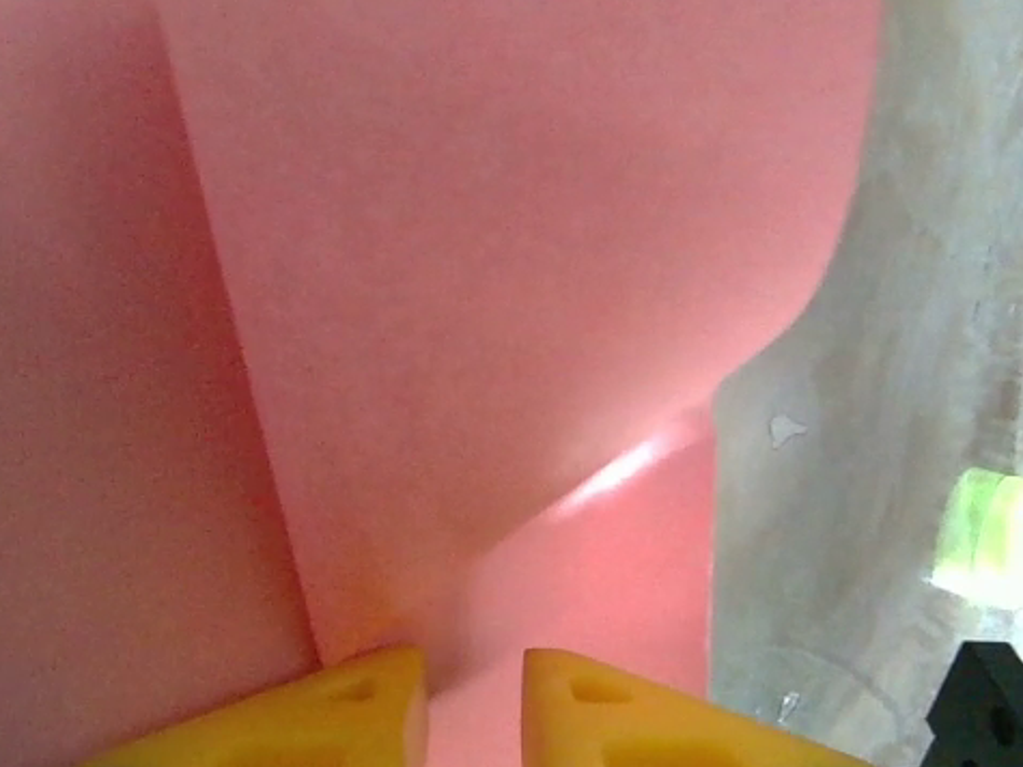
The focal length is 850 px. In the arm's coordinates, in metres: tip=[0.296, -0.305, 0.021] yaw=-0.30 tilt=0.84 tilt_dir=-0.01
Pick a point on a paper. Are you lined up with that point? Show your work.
Paper: at (41, 572)
Going straight down, the gripper lands at: (444, 673)
Error right in the picture: about -0.040 m
Error up in the picture: about 0.026 m
Picture right, in the arm's axes = (cos(yaw), sin(yaw)) = (cos(-0.30), sin(-0.30)) = (0.955, -0.296)
Picture up, in the arm's axes = (-sin(yaw), cos(yaw)) = (0.296, 0.955)
Move = error right * picture right + error up * picture up = -0.040 * (0.955, -0.296) + 0.026 * (0.296, 0.955) = (-0.031, 0.037) m
Target = tip + move = (0.296, -0.305) + (-0.031, 0.037) = (0.265, -0.268) m
Distance to move = sqrt((-0.031)^2 + 0.037^2) = 0.048 m
Lined up (within 0.02 m)? 0.048 >= 0.02, so no
